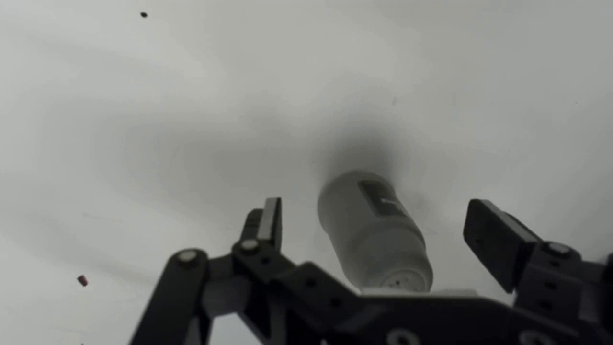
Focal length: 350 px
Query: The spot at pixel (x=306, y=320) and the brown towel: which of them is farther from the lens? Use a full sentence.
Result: I'd need a view that shows the brown towel, and this one doesn't.
Query: Give the pixel coordinates of the grey shaker.
Result: (x=371, y=239)
